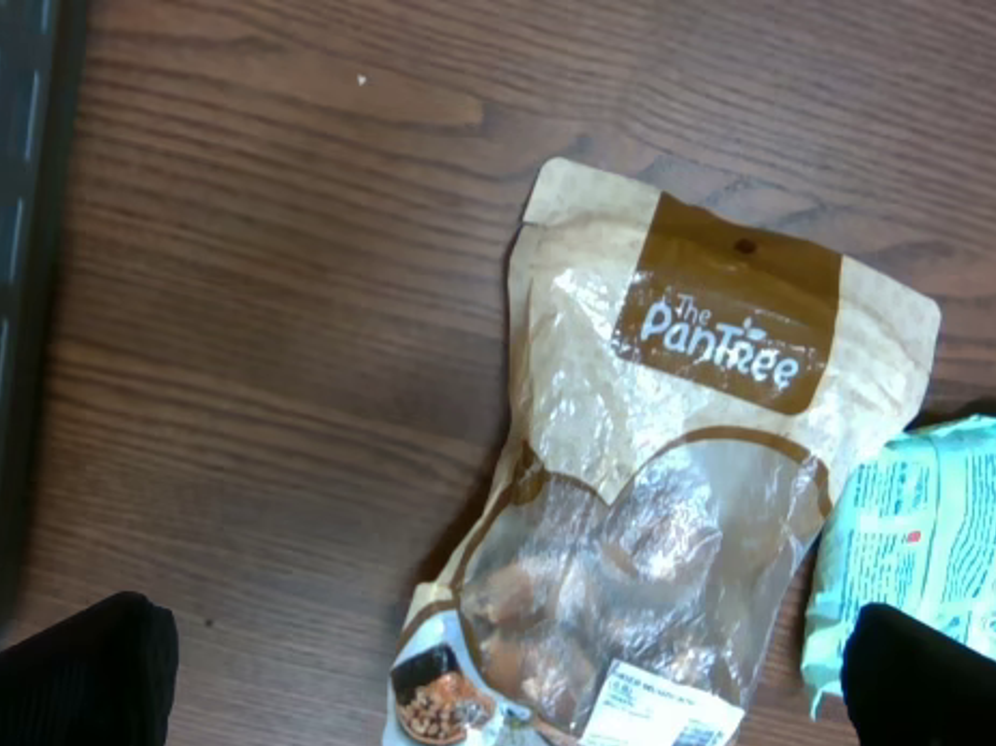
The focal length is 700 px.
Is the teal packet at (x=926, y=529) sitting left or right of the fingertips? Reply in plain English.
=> In this image, the teal packet at (x=926, y=529) sits on the gripper's right.
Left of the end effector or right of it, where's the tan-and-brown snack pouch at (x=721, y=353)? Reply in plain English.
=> Compared with the jaws, the tan-and-brown snack pouch at (x=721, y=353) is off to the right.
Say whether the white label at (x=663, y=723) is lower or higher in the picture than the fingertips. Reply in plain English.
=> The white label at (x=663, y=723) is lower in the picture.
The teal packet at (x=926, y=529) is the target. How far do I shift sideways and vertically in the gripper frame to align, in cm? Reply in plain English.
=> Aligning the claw with the teal packet at (x=926, y=529) in gripper coordinates takes 15.6 cm right and 8.6 cm down.
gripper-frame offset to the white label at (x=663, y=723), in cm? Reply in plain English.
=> The fingertips will meet the white label at (x=663, y=723) after a gripper-frame move of 5.9 cm right, 14.4 cm down and 10.0 cm forward.
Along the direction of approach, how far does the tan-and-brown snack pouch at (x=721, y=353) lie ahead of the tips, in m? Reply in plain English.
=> Only counting the approach direction, the tan-and-brown snack pouch at (x=721, y=353) is forward of the fingertip plane by 0.143 m.
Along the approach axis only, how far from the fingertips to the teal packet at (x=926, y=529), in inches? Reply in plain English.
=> Depth-wise, along the approach, the teal packet at (x=926, y=529) lies in front of the fingers by 5.3 in.
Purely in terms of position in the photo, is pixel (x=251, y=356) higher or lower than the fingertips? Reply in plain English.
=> In the photo, pixel (x=251, y=356) appears higher than the fingertips.
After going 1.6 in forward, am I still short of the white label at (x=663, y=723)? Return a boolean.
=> true
